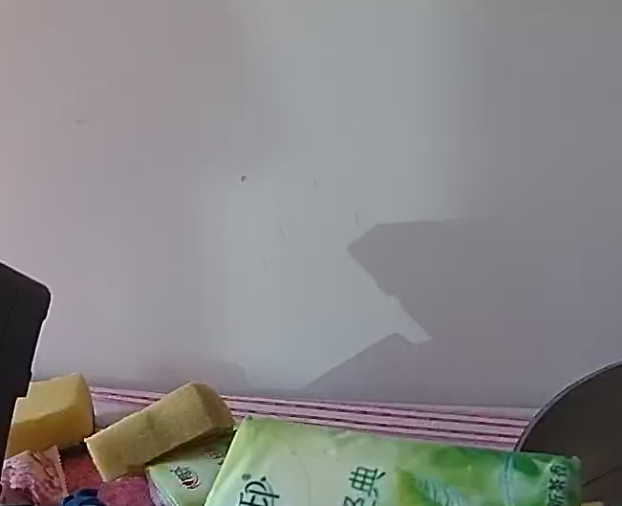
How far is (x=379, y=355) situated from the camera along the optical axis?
37.9 centimetres

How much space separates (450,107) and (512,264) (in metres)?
0.10

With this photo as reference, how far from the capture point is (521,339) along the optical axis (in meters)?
0.35

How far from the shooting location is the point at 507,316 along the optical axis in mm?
348

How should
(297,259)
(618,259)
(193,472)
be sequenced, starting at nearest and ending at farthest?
(193,472) → (618,259) → (297,259)

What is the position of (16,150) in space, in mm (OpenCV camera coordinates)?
(-226, -87, 412)

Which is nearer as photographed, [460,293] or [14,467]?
[14,467]

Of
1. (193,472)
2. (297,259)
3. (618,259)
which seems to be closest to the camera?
(193,472)

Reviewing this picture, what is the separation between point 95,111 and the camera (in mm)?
386

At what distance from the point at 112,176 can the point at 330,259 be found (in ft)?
0.54

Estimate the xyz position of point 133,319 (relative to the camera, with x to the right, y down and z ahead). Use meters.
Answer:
(-0.132, 0.046, 0.423)

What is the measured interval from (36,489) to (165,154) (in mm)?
221

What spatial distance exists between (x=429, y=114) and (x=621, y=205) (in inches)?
4.85

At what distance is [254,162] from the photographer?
0.37 m

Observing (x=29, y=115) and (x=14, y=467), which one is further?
(x=29, y=115)

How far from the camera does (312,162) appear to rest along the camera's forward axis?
356mm

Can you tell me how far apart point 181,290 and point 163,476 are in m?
0.17

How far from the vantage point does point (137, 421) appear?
0.29 m

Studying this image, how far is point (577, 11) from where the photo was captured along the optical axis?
0.943ft

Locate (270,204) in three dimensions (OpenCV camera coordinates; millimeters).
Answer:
(-25, -31, 372)

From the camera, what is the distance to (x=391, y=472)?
0.10 metres

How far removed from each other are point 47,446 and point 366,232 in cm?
23.0

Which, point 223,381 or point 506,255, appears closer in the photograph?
point 506,255
